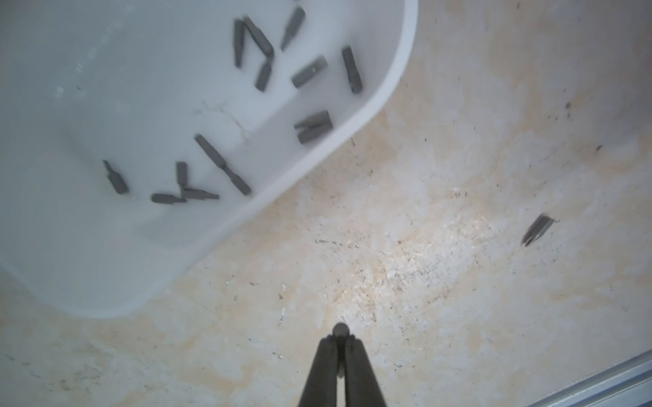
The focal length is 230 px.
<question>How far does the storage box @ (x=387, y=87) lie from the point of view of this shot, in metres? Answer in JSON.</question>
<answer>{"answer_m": 0.094}</answer>
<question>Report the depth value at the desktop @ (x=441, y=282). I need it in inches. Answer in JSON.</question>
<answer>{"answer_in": 7.0}</answer>
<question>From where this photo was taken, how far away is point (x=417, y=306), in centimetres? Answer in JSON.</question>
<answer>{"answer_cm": 18.3}</answer>
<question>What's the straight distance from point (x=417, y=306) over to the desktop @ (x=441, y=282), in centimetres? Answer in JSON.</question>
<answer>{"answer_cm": 2.7}</answer>
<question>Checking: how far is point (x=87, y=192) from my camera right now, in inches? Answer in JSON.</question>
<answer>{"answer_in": 6.7}</answer>
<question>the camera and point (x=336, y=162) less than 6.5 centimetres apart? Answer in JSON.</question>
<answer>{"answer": false}</answer>
